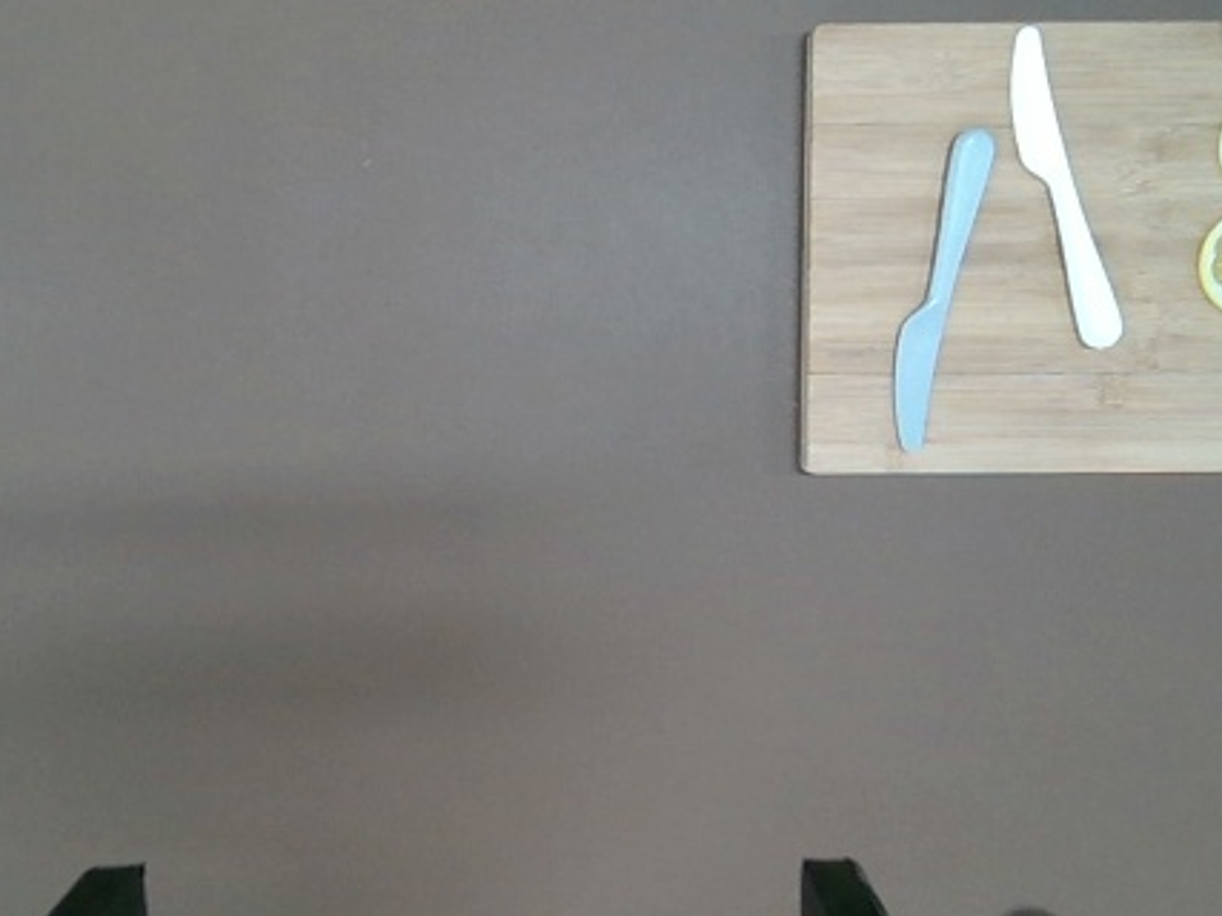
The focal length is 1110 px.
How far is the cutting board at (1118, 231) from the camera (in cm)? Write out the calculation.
Actual size ≈ 24.0 cm
Edge pixels: (1118, 24), (1118, 470)
Apparent size = 470 − 24 = 446 px
Distance = focal length × actual size / apparent size = 1110 × 24.0 / 446 = 59.7 cm
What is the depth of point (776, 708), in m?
0.64
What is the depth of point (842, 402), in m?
0.60
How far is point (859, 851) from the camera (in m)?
0.65
